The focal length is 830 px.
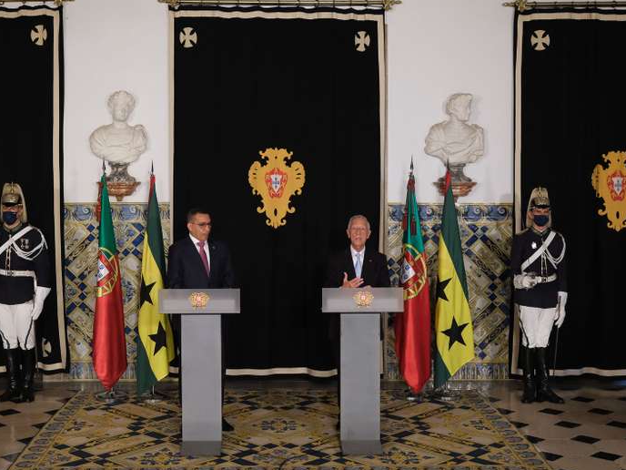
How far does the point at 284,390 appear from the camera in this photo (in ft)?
25.6

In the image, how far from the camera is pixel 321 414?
22.6ft

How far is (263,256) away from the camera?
771 cm

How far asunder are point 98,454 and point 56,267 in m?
2.41

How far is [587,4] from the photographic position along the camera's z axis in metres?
7.81

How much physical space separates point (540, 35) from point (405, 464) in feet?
14.3

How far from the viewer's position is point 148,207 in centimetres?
730

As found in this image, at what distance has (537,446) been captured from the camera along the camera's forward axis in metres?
6.09

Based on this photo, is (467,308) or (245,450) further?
(467,308)

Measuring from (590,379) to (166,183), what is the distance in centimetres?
444

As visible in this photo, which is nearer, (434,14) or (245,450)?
(245,450)

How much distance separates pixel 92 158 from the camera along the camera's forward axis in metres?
7.69

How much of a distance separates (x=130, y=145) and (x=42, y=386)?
2.43 m

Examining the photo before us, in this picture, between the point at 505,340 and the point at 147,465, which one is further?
the point at 505,340

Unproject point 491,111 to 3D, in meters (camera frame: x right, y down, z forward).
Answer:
(1.69, -1.17, 7.88)

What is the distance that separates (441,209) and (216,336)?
3.08 meters

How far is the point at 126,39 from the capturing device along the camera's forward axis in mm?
7675

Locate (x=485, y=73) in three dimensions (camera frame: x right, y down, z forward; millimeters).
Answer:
(1629, -1528, 7871)

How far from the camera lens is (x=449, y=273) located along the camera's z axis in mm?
7469

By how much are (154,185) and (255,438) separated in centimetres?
248

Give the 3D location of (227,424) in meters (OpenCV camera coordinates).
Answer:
(-0.67, 1.49, 6.49)
